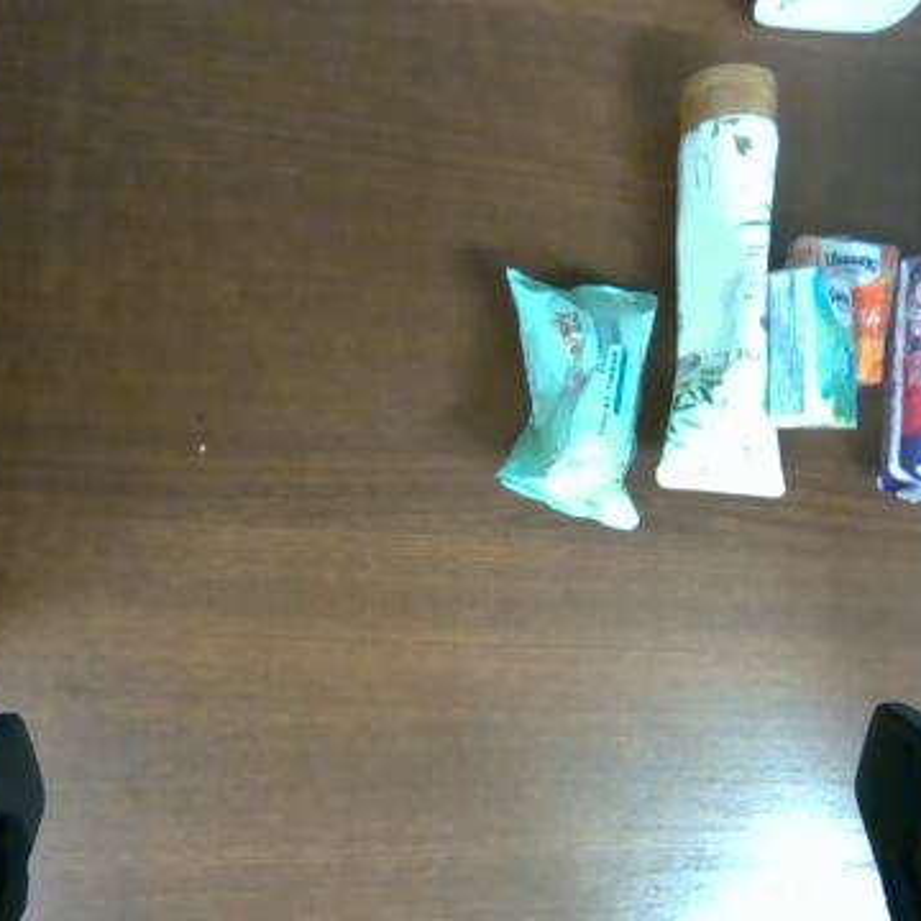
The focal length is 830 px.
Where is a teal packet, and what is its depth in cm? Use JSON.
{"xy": [587, 323], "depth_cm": 38.9}
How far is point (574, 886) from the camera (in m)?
0.428
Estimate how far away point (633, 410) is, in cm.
39.8
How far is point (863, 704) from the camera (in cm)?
45.4
